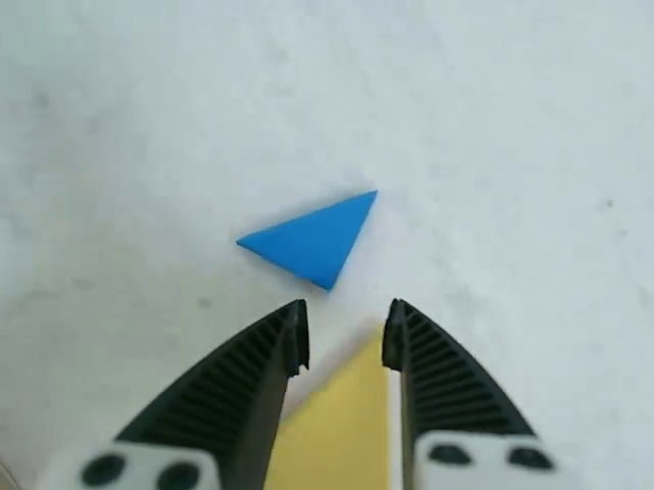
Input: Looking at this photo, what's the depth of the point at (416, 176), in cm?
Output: Approx. 14.6 cm.
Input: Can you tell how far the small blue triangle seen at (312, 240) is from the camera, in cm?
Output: Approx. 15.1 cm.
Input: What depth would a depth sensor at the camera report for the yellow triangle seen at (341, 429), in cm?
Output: Approx. 16.1 cm.
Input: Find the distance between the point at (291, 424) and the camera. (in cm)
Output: Approx. 16.2 cm.
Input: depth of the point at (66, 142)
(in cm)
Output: Approx. 15.5 cm.
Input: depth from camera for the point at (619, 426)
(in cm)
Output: Approx. 15.5 cm.
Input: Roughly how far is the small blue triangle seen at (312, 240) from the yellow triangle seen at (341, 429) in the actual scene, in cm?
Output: Approx. 6.7 cm.
